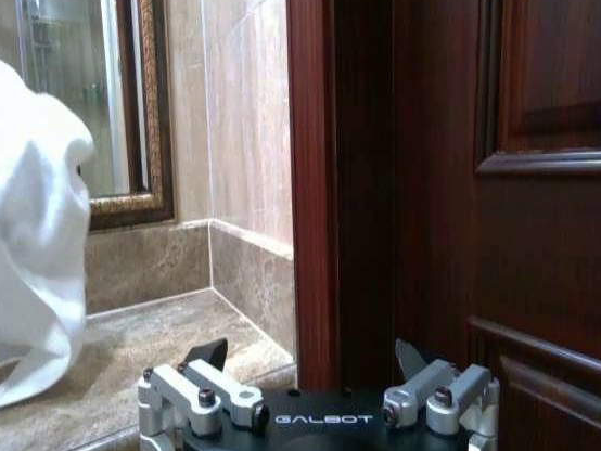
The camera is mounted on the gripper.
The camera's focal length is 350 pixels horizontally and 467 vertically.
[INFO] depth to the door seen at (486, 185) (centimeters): 37.5
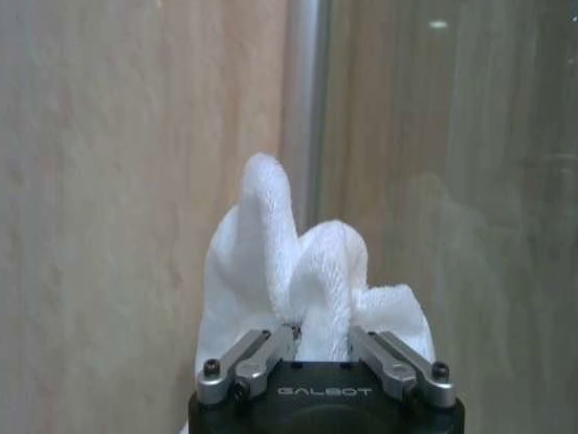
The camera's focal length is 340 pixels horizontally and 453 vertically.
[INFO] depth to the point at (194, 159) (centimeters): 31.9
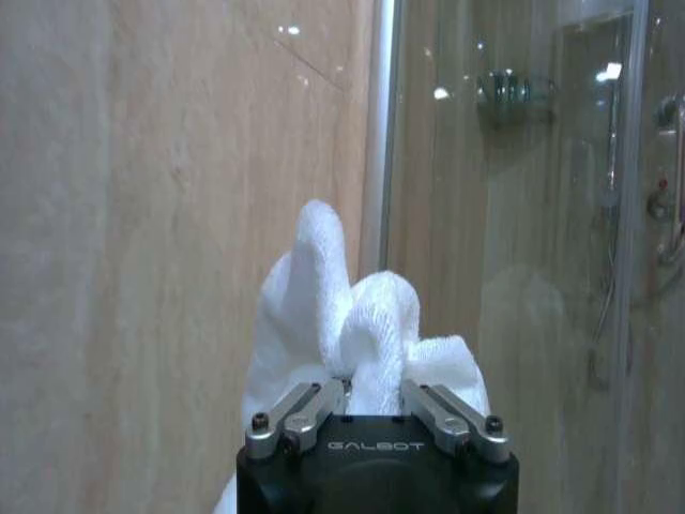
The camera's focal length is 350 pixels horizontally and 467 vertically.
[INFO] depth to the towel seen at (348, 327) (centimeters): 18.0
